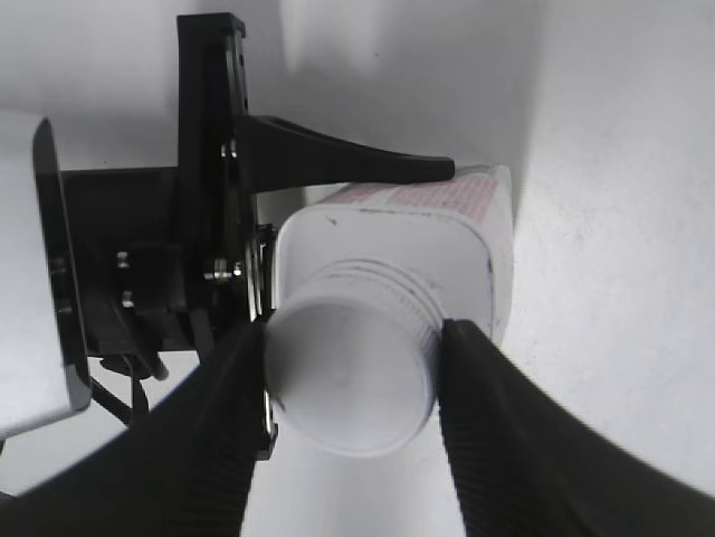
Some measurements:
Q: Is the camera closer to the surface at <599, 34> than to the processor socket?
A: This photo doesn't show any processor socket.
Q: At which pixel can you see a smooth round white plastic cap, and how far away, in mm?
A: <349, 382>, 118mm
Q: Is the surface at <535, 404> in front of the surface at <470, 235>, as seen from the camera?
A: Yep
